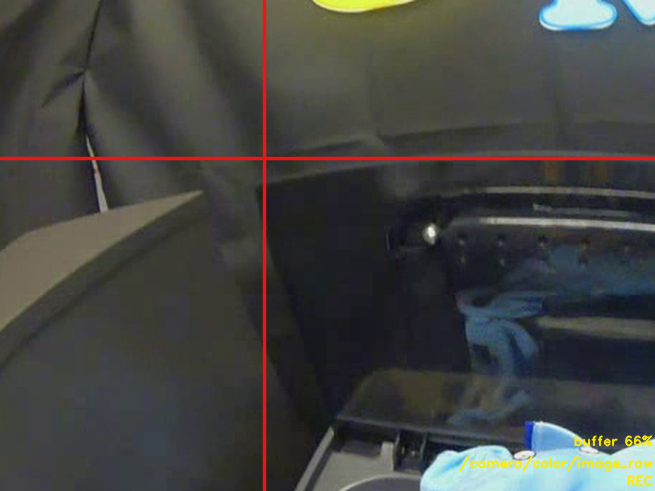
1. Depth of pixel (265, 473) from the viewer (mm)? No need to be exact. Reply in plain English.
That's 334 mm.
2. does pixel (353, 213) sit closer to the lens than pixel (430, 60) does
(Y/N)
Y.
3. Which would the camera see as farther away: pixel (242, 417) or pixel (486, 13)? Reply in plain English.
Pixel (486, 13), by depth.
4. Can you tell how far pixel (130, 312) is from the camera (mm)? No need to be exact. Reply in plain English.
Looks like 266 mm.
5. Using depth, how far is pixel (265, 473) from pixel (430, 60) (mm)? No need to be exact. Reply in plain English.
It comes to 671 mm.
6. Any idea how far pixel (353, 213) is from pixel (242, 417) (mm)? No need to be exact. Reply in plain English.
About 195 mm apart.
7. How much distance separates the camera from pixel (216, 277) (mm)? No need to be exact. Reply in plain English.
Somewhere near 325 mm.
